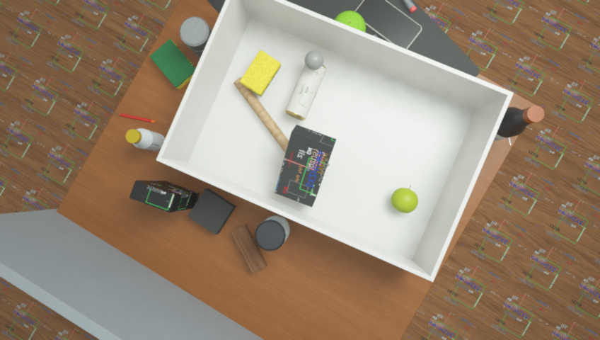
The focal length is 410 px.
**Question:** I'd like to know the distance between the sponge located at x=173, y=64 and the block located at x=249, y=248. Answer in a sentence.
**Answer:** The estimated distance from the block located at x=249, y=248 to the sponge located at x=173, y=64 is 0.48 m.

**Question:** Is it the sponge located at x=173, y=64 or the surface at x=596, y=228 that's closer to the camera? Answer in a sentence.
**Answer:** Between the sponge located at x=173, y=64 and the surface at x=596, y=228, the one that comes first in depth is the sponge located at x=173, y=64.

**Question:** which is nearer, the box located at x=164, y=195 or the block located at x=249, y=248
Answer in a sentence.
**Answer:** Of the box located at x=164, y=195 and the block located at x=249, y=248, the camera is closer to the box.

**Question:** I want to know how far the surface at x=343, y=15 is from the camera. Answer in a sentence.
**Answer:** In this image, the depth of the surface at x=343, y=15 is roughly 0.93 m.

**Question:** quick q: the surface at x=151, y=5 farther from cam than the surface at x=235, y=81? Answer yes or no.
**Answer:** yes

